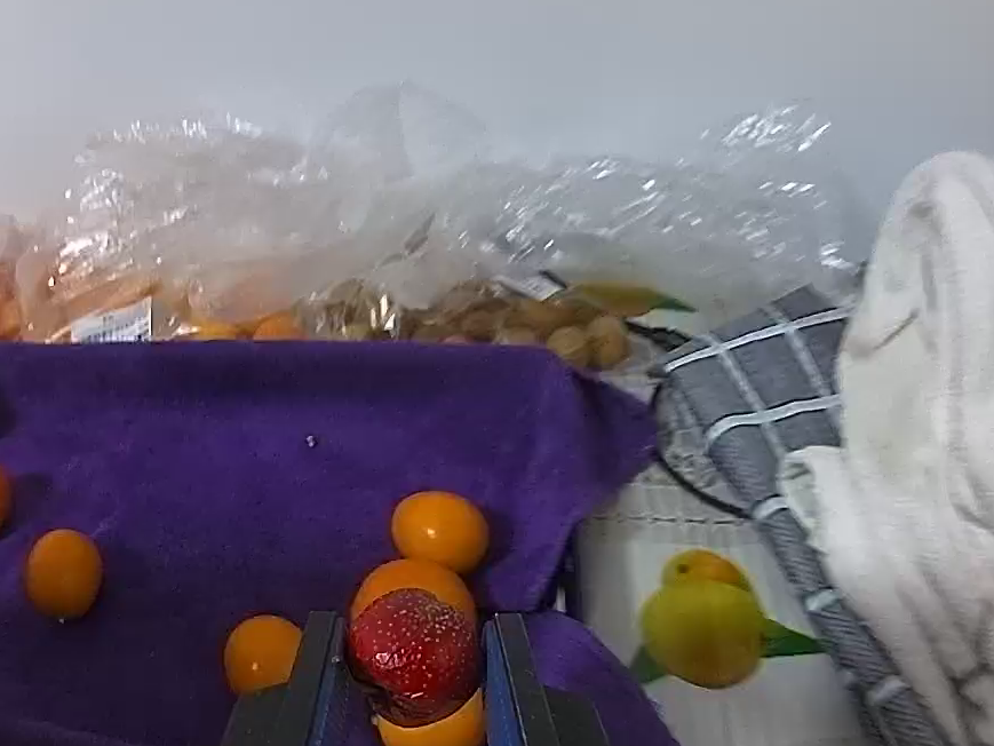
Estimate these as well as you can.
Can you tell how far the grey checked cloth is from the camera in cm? 28.1cm
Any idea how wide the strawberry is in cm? 2.1cm
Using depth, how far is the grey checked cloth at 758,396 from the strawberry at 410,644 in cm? 23.3cm
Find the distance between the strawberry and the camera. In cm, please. 11.3cm
